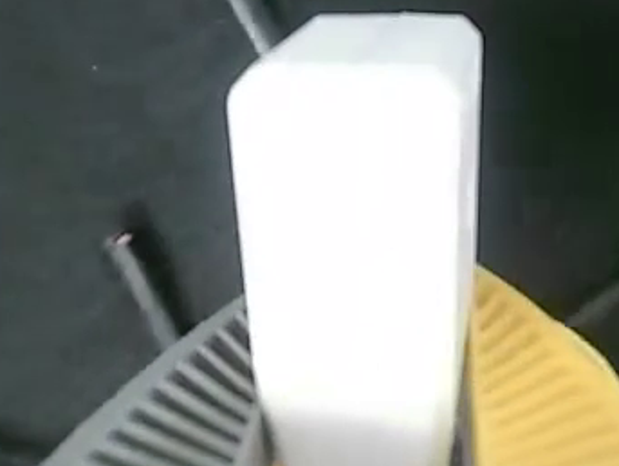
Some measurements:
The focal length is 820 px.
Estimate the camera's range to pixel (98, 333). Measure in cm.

Pixel (98, 333) sits about 15.9 cm away.

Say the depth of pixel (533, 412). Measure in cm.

Depth: 9.4 cm.

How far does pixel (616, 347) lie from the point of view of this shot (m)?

That's 0.150 m.

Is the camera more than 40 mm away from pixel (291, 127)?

yes

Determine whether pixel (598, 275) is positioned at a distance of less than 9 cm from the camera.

no

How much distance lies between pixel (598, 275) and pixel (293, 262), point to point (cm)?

I'd say 7.5 cm.

